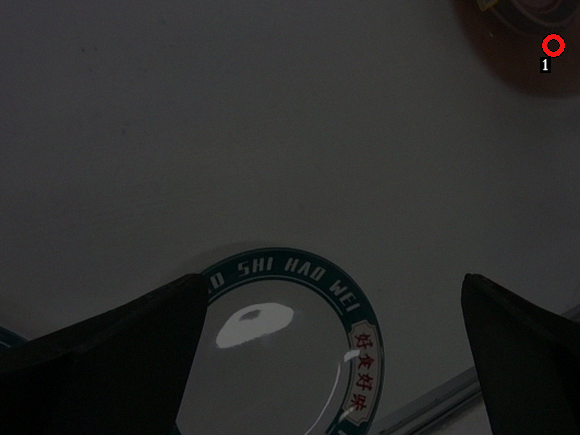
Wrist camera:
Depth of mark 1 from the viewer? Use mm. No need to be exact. ~434 millimetres.
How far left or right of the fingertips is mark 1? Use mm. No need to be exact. Right 216 millimetres.
